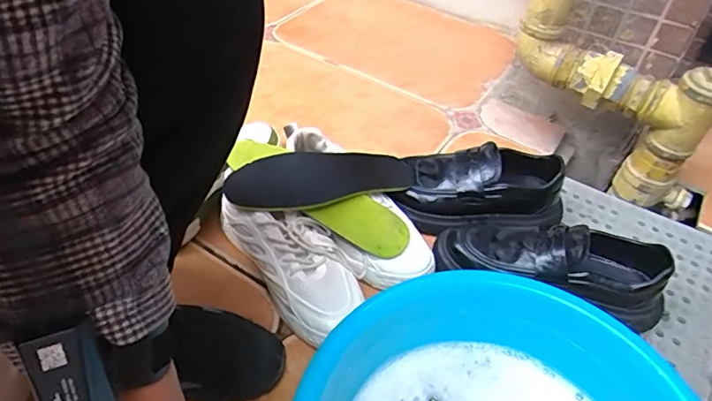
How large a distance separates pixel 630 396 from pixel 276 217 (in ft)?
1.377

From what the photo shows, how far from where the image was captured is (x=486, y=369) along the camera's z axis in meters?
0.542

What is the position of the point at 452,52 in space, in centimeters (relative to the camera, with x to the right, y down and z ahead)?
(24.8, -37.9, 130.3)

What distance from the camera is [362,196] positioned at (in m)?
0.666

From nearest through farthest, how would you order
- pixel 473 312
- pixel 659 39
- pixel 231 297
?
pixel 473 312 < pixel 231 297 < pixel 659 39

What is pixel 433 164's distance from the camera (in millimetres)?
770

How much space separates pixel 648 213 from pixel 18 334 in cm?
83.7

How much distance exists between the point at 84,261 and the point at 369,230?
41.3 centimetres

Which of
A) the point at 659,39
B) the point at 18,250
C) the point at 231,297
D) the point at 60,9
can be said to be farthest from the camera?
the point at 659,39

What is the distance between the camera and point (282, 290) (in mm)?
597

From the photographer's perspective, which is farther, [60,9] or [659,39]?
[659,39]

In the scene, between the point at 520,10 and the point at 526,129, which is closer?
the point at 526,129

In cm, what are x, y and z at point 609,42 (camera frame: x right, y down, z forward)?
(45.3, -28.2, 91.0)

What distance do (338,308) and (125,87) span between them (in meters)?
0.370

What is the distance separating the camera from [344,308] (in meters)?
0.585

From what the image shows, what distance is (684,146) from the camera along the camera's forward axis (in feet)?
2.490

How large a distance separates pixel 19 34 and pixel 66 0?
0.023 meters

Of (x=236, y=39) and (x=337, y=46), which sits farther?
(x=337, y=46)

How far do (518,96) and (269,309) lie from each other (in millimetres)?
711

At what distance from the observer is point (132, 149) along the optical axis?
291 millimetres

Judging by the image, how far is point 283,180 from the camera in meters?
0.683

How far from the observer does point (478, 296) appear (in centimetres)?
53.9

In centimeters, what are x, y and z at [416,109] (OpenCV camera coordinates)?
(11.9, -17.8, 100.0)
